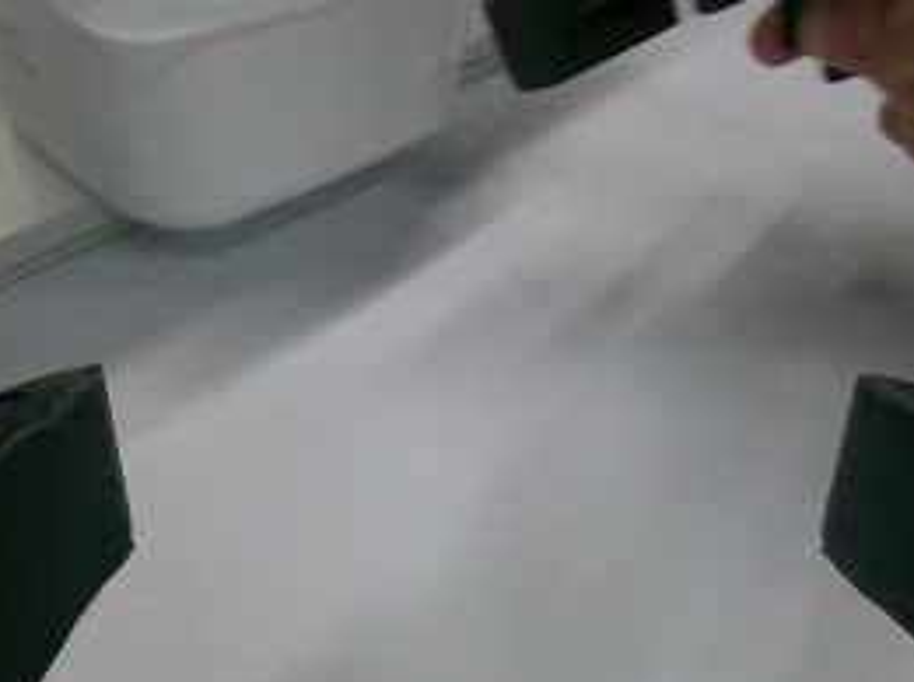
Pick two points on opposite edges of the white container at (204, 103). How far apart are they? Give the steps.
Physical size ≈ 12.2 cm
Opposite edges: (12, 113), (446, 113)
Size in the image = 446 − 12 = 434 px
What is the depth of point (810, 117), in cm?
31.6
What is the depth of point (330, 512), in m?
0.17
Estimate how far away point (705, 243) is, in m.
0.25
